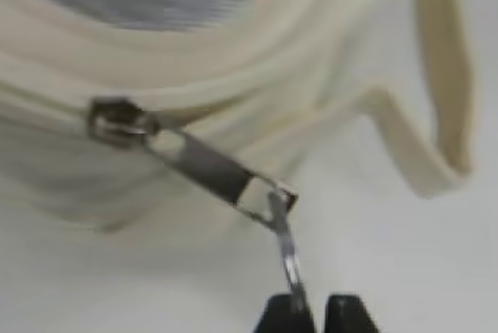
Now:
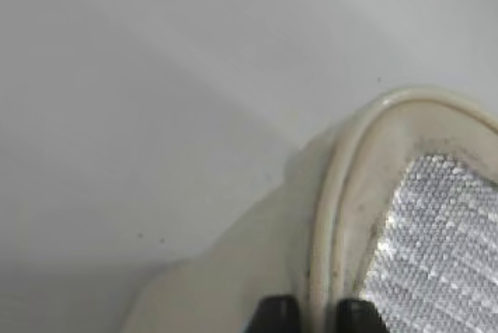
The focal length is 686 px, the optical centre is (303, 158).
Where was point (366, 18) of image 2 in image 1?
out of view
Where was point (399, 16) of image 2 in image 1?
out of view
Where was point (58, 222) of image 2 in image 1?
out of view
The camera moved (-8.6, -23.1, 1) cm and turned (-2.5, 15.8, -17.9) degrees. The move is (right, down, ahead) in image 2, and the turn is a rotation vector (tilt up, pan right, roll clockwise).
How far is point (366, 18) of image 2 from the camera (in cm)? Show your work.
In image 1: out of view, so can't triangulate
Depth by eye: about 24.3 cm
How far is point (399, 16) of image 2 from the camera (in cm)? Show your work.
In image 1: out of view, so can't triangulate
Depth by eye: about 24.9 cm
